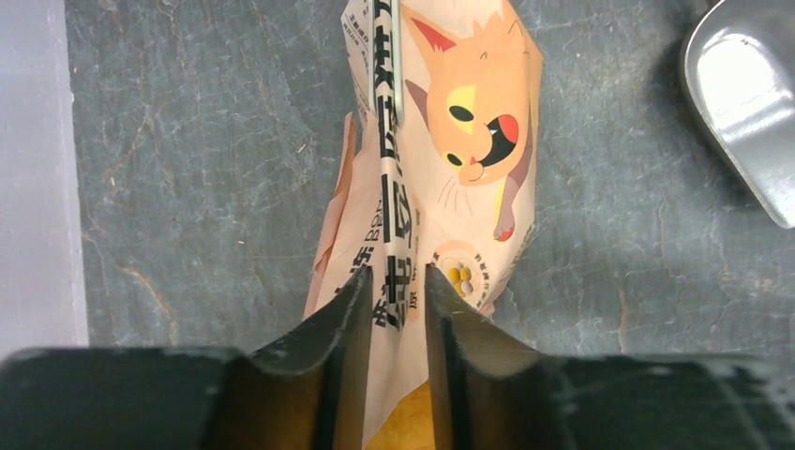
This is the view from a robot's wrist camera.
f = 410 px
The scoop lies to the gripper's right.
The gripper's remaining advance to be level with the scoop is 16.8 cm.
